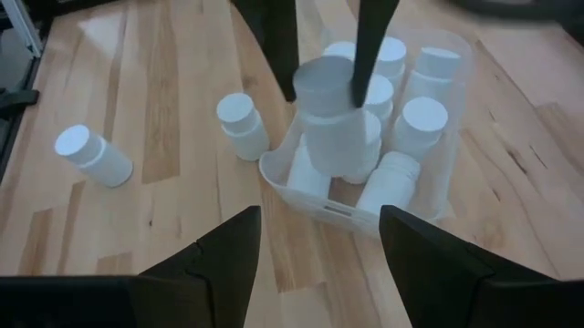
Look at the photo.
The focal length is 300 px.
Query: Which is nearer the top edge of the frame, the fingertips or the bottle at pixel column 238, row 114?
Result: the bottle at pixel column 238, row 114
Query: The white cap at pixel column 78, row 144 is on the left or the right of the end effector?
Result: left
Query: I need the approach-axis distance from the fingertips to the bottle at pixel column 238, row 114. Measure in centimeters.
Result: ~17.8 centimeters
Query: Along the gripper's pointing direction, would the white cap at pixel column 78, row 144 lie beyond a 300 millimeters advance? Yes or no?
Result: no
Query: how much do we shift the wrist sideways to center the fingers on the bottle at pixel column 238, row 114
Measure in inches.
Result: 2.4 inches left
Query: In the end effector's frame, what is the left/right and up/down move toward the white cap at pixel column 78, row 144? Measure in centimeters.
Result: 22.0 centimeters left; 2.5 centimeters down
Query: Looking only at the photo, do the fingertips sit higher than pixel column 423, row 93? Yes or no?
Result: no
